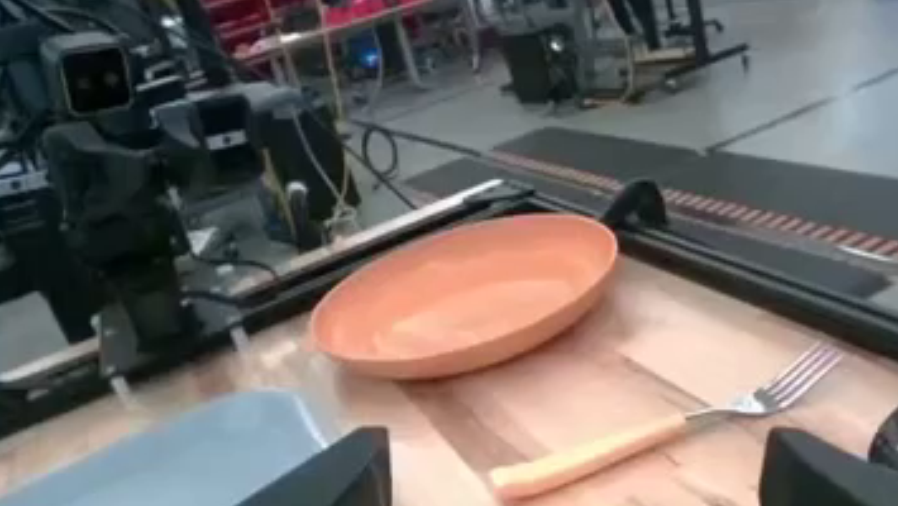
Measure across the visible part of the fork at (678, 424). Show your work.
Physical span: about 21.1 cm
Opposite edges: (499, 494), (836, 363)
Apparent span = sqrt((836 - 499)^2 + (494 - 363)^2) = 362 px
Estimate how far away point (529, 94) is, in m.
5.159
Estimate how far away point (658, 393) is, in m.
0.496
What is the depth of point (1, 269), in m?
1.216
